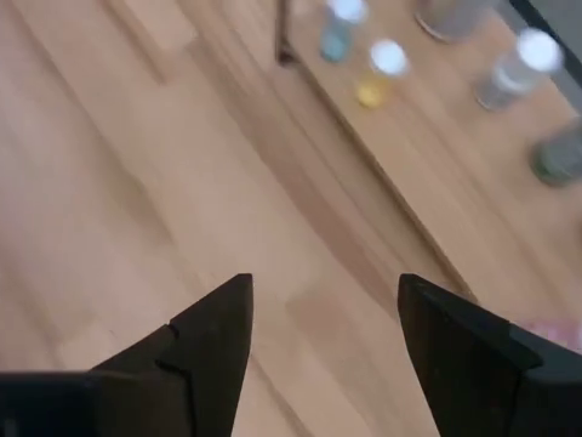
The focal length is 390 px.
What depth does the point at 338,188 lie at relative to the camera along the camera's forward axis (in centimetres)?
38.5

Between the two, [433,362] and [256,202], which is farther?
[256,202]

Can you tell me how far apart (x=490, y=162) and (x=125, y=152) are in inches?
13.41

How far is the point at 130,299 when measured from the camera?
34.8 centimetres

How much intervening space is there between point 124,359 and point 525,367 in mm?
62

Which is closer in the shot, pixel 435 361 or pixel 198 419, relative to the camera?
pixel 198 419

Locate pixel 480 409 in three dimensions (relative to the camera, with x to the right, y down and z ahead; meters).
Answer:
(0.033, 0.034, 0.068)

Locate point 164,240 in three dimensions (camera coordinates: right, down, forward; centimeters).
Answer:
(-11.6, 2.1, 36.0)

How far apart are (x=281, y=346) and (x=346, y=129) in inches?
8.64

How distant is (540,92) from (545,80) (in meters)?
0.015

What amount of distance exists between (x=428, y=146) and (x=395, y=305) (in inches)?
5.91

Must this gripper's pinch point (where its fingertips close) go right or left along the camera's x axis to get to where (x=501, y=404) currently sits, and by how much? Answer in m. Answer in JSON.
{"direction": "right", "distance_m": 0.023}

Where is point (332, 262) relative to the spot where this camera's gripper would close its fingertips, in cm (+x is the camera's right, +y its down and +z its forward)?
(2.9, 2.2, 26.2)

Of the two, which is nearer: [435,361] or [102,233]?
[435,361]

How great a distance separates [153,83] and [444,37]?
284mm

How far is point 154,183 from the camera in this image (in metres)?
0.369

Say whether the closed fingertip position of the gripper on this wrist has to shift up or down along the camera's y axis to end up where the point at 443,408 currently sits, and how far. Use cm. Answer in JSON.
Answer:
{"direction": "down", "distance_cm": 2.0}

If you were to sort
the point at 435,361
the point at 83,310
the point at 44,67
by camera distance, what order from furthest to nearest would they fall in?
the point at 44,67 → the point at 83,310 → the point at 435,361

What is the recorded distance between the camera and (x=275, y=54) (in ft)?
1.332

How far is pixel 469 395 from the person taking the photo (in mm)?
71

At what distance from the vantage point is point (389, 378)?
356 mm

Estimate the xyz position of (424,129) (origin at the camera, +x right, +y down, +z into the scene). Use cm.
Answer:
(12.2, -8.1, 35.8)

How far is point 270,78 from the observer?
1.315 ft

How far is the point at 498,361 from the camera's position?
0.063 metres

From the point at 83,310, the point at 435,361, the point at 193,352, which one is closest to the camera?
the point at 193,352

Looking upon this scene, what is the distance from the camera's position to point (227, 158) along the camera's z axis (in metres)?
0.381

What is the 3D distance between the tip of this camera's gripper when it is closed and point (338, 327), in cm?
26.6
